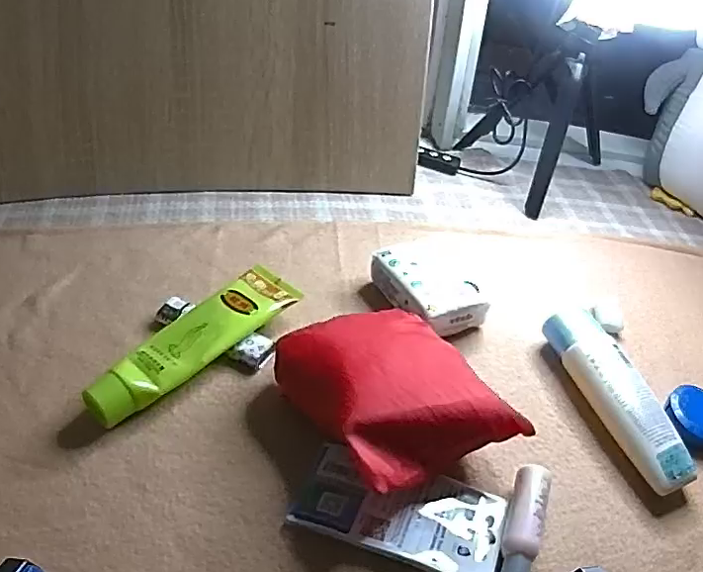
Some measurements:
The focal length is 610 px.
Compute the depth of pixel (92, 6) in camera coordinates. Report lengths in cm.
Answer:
44.1 centimetres
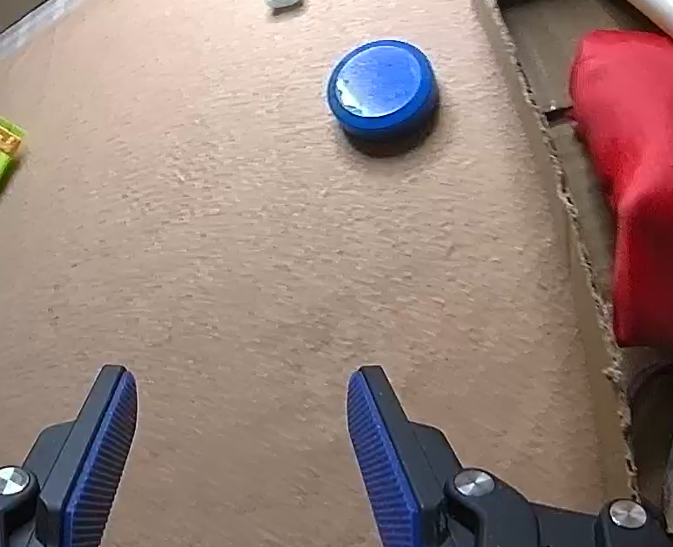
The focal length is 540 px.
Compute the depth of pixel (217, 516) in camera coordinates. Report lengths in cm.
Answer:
20.7 centimetres
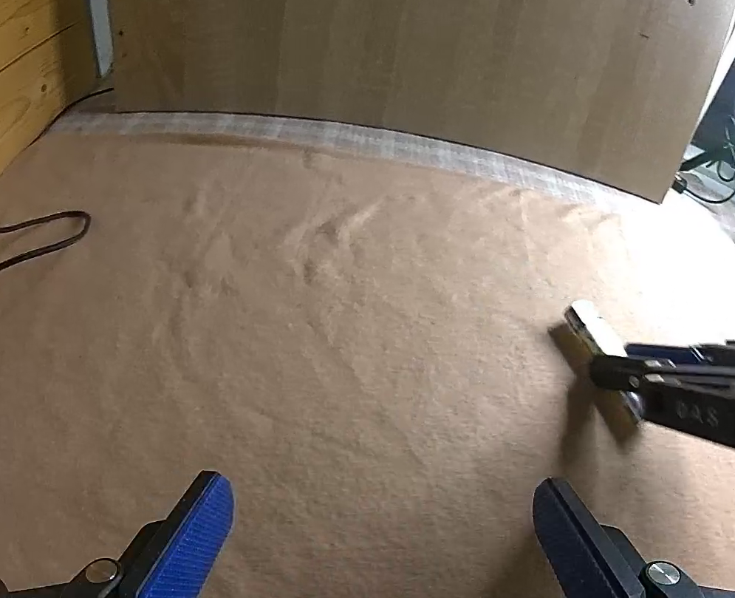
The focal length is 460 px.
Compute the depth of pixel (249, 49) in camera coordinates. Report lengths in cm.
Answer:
35.0 centimetres
